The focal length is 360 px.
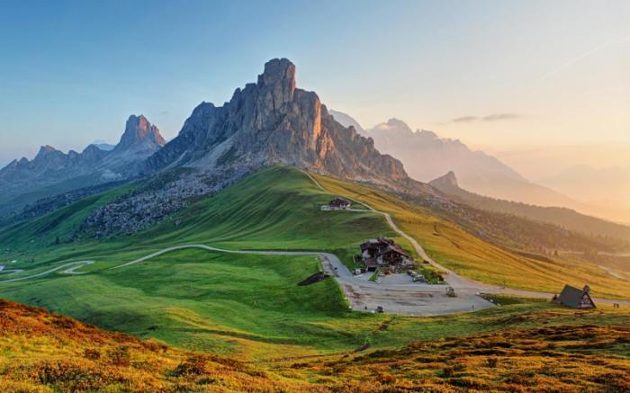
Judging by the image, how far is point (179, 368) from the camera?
24.5m

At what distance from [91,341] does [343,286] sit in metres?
51.9

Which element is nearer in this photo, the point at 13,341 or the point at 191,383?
the point at 191,383

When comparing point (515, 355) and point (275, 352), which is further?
point (275, 352)

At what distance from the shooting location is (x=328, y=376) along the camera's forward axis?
29.4 metres

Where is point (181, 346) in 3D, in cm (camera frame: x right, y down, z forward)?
(-1752, 1970, 4703)

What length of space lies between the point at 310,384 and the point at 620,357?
25.6 m

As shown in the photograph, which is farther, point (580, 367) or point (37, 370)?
point (580, 367)

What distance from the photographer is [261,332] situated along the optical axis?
181 ft

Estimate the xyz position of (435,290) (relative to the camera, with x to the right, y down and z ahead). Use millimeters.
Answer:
(24949, 19436, 74500)

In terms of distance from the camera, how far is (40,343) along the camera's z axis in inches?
1090

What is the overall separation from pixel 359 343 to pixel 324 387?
25.5m

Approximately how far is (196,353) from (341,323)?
2620 cm

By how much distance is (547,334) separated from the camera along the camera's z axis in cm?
4091

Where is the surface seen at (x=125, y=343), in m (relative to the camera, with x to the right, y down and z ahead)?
(-17.72, 13.72, 33.56)

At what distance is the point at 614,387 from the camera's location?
22344 millimetres

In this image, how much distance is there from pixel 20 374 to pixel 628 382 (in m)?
35.7

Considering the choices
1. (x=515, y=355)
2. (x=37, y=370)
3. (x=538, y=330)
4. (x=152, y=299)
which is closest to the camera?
(x=37, y=370)

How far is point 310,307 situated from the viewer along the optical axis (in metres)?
68.5

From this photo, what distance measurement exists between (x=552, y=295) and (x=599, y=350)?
5136 centimetres

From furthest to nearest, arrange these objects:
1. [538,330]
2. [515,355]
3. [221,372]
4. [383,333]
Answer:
[383,333] > [538,330] > [515,355] > [221,372]

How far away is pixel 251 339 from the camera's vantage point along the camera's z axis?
51.1 m

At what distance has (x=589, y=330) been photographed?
39.4 meters
